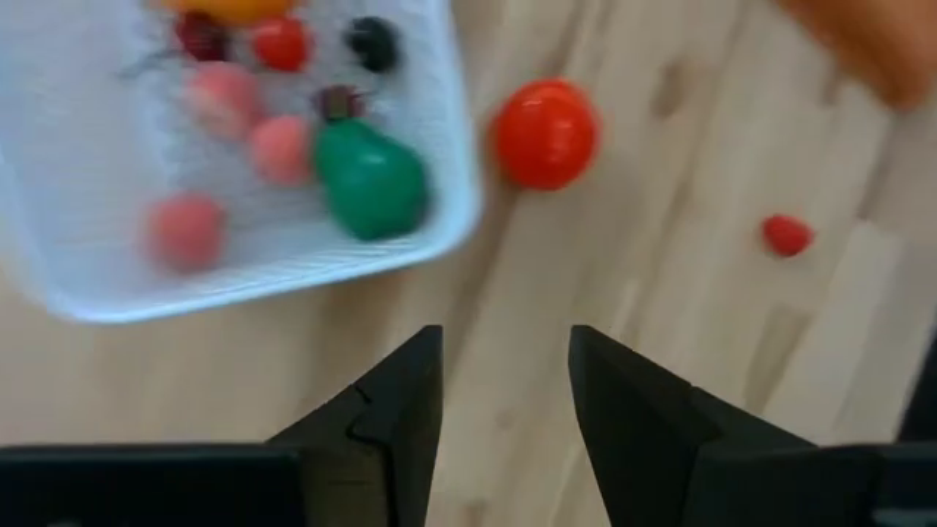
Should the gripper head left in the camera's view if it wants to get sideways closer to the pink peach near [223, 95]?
Yes

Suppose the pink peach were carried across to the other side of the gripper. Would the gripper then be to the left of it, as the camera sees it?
Yes

